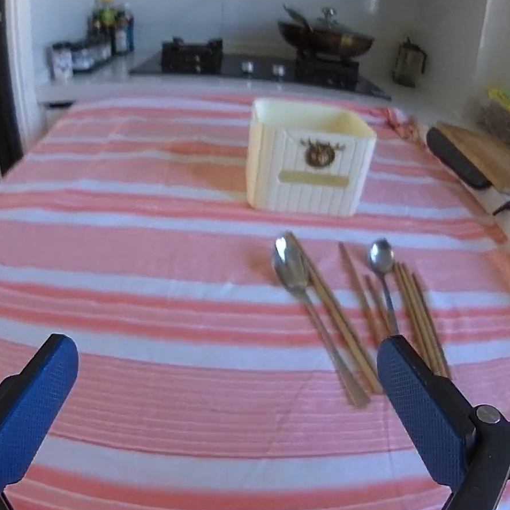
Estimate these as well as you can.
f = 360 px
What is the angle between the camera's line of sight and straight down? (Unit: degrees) 50
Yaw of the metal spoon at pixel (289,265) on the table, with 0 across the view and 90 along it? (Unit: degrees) 66
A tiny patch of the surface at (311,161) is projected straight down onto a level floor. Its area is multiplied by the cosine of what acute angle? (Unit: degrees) 87
